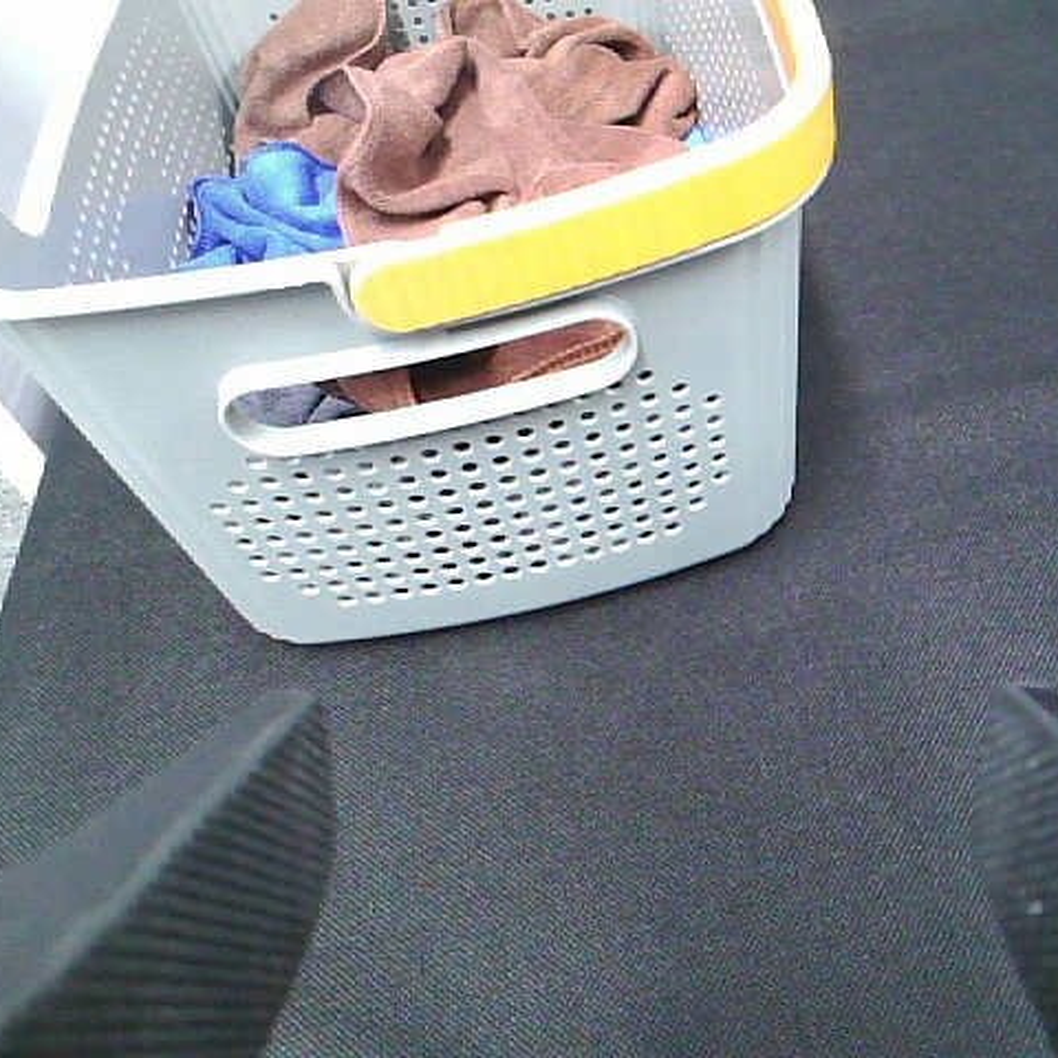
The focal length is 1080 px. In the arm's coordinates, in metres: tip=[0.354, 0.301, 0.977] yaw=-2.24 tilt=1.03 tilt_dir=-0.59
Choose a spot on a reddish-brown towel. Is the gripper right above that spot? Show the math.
Reddish-brown towel: pixel (479, 111)
Spot straight below the gripper: below the picture
Error right in the picture ≈ -0.097 m
Error up in the picture ≈ 0.400 m
Picture right, in the arm's axes = (cos(yaw), sin(yaw)) = (cos(-2.24), sin(-2.24)) = (-0.620, -0.784)
Picture up, in the arm's axes = (-sin(yaw), cos(yaw)) = (0.784, -0.620)
Move = error right × picture right + error up × picture up = -0.097 × (-0.620, -0.784) + 0.400 × (0.784, -0.620) = (0.374, -0.172) m
New position = tip + move = (0.354, 0.301) + (0.374, -0.172) = (0.728, 0.129) m
Length of the move = √(0.374² + (-0.172)²) = 0.412 m
Lined up (within 0.02 m)? 0.412 ≥ 0.02, so no
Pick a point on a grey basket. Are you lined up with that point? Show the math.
Grey basket: pixel (523, 474)
Spot straight below the gripper: below the picture
Error right in the picture ≈ -0.060 m
Error up in the picture ≈ 0.176 m
Picture right, in the arm's axes = (cos(yaw), sin(yaw)) = (cos(-2.24), sin(-2.24)) = (-0.620, -0.784)
Picture up, in the arm's axes = (-sin(yaw), cos(yaw)) = (0.784, -0.620)
Move = error right × picture right + error up × picture up = -0.060 × (-0.620, -0.784) + 0.176 × (0.784, -0.620) = (0.175, -0.062) m
New position = tip + move = (0.354, 0.301) + (0.175, -0.062) = (0.529, 0.239) m
Length of the move = √(0.175² + (-0.062)²) = 0.186 m
Lined up (within 0.02 m)? 0.186 ≥ 0.02, so no
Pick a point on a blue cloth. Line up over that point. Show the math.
Blue cloth: pixel (258, 208)
Spot straight below the gripper: below the picture
Error right in the picture ≈ -0.193 m
Error up in the picture ≈ 0.345 m
Picture right, in the arm's axes = (cos(yaw), sin(yaw)) = (cos(-2.24), sin(-2.24)) = (-0.620, -0.784)
Picture up, in the arm's axes = (-sin(yaw), cos(yaw)) = (0.784, -0.620)
Move = error right × picture right + error up × picture up = -0.193 × (-0.620, -0.784) + 0.345 × (0.784, -0.620) = (0.390, -0.063) m
New position = tip + move = (0.354, 0.301) + (0.390, -0.063) = (0.744, 0.238) m
Length of the move = √(0.390² + (-0.063)²) = 0.395 m
Lined up to begin with (within 0.02 m)? 0.395 ≥ 0.02, so no
